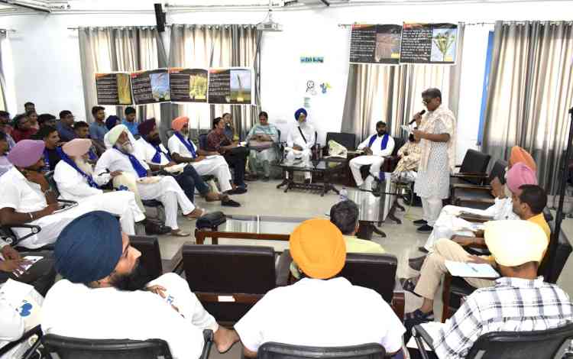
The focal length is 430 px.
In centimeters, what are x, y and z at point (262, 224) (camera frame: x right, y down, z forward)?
(-24, 44, 423)

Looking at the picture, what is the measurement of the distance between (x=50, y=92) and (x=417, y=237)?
313 inches

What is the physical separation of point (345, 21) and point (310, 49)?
77 centimetres

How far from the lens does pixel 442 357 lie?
5.94 ft

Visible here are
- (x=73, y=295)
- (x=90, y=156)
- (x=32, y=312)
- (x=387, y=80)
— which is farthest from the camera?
(x=387, y=80)

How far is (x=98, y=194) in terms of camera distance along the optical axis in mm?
4363

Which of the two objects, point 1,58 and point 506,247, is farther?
point 1,58

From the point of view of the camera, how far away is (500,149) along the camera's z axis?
6.88 meters

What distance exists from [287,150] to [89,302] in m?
6.13

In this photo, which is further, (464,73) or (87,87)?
(87,87)

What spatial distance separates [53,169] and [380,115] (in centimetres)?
508

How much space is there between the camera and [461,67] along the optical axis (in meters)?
6.91

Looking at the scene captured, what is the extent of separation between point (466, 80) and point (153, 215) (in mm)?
5250

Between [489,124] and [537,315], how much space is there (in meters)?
5.77

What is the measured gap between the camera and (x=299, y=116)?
7582 millimetres

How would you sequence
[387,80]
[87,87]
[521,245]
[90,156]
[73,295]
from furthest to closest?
[87,87] > [387,80] > [90,156] > [521,245] > [73,295]

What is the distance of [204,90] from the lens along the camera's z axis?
802 cm

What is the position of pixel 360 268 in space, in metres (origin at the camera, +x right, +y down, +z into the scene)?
(0.40, 0.47, 2.31)

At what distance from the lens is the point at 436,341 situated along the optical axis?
185 cm

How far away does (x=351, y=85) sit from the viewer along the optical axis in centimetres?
750

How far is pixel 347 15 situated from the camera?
24.3ft

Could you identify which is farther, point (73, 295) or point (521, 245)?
point (521, 245)

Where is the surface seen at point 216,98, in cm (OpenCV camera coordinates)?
(-128, -149, 794)
